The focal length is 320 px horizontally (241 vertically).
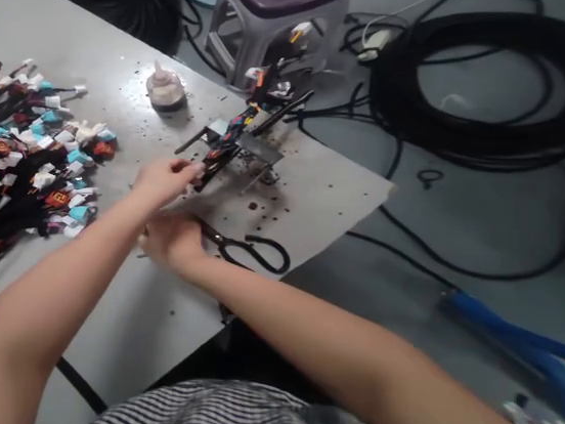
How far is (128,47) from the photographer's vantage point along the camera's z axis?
1.687 feet

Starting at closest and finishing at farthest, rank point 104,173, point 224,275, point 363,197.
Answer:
1. point 224,275
2. point 104,173
3. point 363,197

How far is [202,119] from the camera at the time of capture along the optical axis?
21.25 inches

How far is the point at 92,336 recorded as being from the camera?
498 mm

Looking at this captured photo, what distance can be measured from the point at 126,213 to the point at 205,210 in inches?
8.44

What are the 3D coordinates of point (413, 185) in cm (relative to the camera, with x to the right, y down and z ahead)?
(42.7, -14.1, 144.9)

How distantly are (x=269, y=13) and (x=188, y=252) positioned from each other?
3.160 ft

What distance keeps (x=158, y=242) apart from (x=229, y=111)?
0.323 meters

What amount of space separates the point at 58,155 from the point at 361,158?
1.138 m

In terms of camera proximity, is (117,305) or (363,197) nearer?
(117,305)

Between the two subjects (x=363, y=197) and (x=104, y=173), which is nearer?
(x=104, y=173)

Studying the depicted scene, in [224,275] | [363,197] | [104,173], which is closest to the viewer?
[224,275]

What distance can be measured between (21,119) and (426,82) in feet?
4.703

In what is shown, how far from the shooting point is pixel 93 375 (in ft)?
1.642

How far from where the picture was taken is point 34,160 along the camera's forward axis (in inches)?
16.44

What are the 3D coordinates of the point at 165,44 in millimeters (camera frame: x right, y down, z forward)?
(-419, -904, 1154)

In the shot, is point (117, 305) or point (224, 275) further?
point (117, 305)

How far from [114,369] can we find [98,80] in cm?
65.2

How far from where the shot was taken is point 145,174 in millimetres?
383

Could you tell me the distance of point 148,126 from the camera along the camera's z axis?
20.44 inches

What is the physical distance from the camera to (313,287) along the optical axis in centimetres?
129.8

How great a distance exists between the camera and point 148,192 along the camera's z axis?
0.355m

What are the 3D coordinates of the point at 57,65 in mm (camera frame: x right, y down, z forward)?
(-420, -383, 493)
